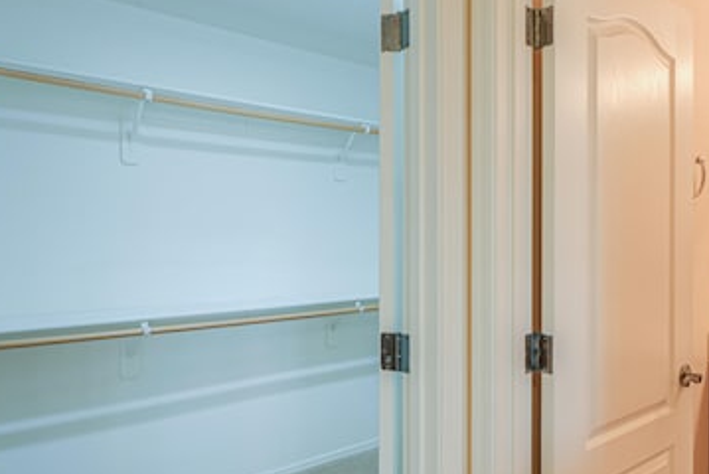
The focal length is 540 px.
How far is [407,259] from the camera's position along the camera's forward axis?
1.24m

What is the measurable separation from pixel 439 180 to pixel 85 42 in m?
2.18

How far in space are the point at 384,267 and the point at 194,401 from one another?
2.09m

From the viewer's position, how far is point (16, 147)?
258 cm

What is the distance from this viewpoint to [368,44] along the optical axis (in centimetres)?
315

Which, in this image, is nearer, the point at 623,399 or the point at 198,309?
the point at 623,399

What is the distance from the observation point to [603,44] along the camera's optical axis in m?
1.26

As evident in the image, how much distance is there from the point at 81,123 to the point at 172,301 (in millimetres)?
927

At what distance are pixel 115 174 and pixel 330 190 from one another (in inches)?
45.8

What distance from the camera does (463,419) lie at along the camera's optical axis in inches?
47.1

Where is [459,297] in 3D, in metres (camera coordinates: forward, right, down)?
(1.19, 0.24, 0.14)

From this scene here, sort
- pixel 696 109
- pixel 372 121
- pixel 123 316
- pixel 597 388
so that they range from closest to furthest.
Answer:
pixel 597 388 < pixel 696 109 < pixel 123 316 < pixel 372 121

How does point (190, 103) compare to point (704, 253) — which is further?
point (190, 103)

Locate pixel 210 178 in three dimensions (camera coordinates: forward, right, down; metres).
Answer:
(3.01, -0.72, -0.31)

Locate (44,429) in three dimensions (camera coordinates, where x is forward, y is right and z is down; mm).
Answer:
(2674, -1340, 860)

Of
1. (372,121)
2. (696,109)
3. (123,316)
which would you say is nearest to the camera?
(696,109)

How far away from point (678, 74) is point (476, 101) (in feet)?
2.49

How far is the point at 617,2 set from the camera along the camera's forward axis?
1.30m

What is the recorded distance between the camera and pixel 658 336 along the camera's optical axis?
4.56ft

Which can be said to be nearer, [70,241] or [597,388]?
[597,388]

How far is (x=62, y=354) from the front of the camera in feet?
8.87

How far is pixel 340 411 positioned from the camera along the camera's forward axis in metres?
3.50

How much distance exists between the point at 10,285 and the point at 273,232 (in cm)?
120
